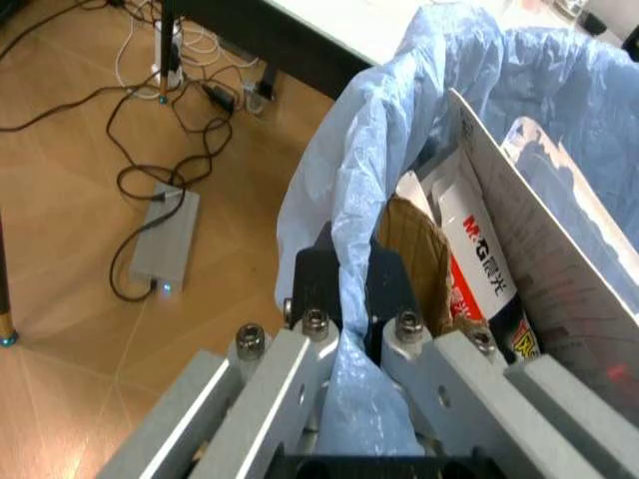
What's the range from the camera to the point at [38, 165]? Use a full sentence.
Measured from the camera, the point at [38, 165] is 93.7 cm away.
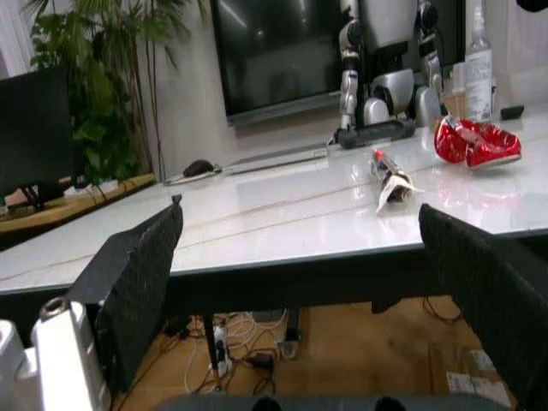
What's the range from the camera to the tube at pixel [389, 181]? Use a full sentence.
Measured from the camera, the tube at pixel [389, 181] is 31.9 cm away.
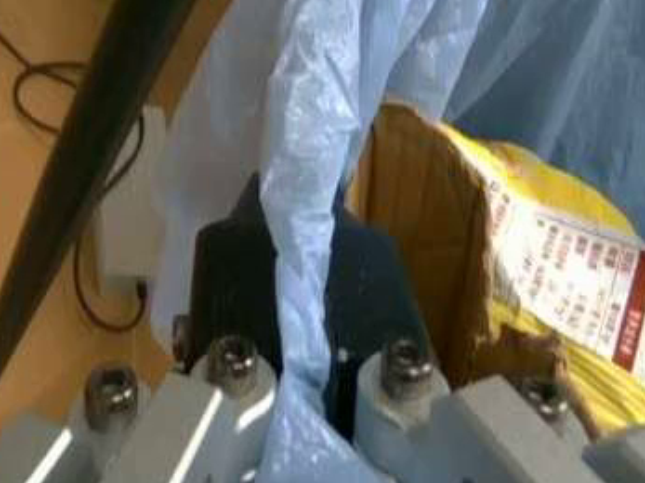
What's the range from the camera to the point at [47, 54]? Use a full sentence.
Measured from the camera, the point at [47, 54] is 97.3 cm away.
